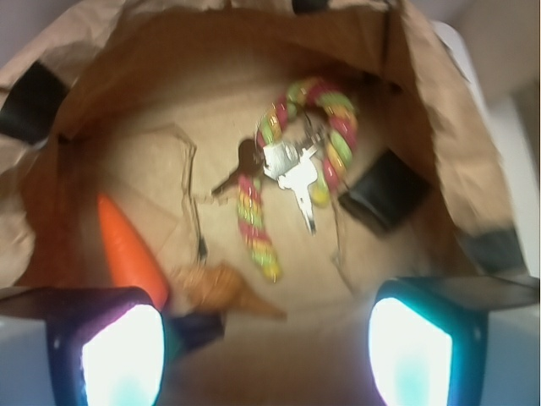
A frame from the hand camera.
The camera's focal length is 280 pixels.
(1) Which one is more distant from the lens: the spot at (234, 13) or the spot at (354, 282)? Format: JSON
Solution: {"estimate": "spot at (354, 282)"}
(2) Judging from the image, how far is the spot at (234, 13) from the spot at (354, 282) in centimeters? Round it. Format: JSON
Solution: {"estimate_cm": 19}
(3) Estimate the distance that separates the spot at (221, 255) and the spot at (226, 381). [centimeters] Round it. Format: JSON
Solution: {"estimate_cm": 9}
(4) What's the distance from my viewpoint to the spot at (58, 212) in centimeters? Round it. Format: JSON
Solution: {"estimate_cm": 19}
